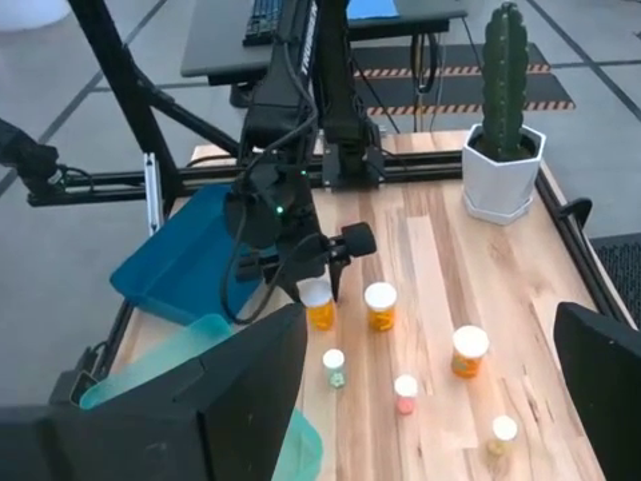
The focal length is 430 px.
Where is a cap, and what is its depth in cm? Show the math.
Position in the image: (470, 341)
Endpoints: (453, 342), (489, 342)
Span in pixels = 489 − 453 = 36 px
True span ≈ 4.7 cm
Distance from the camera = focal length × true span / span in pixels = 430 × 4.7 / 36 = 56.1 cm
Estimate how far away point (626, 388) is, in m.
0.07
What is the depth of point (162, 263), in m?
0.73
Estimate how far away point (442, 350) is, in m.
0.63
